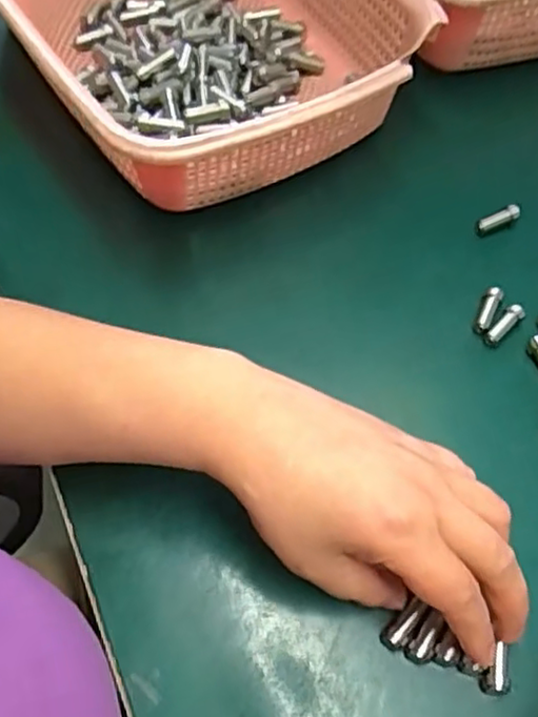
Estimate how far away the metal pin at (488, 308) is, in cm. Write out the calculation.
Edges: (496, 286), (479, 336)
Physical size: about 2.9 cm
Size in the image = sqrt((496 - 479)^2 + (336 - 286)^2) = 53 px
Focal length: about 700 px
Depth = focal length * physical size / size in the image = 700 * 2.9 / 53 = 38.3 cm
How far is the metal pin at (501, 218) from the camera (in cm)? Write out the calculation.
Edges: (475, 232), (521, 210)
Physical size: about 3.0 cm
Size in the image = sqrt((521 - 475)^2 + (232 - 210)^2) = 51 px
Depth = focal length * physical size / size in the image = 700 * 3.0 / 51 = 41.2 cm
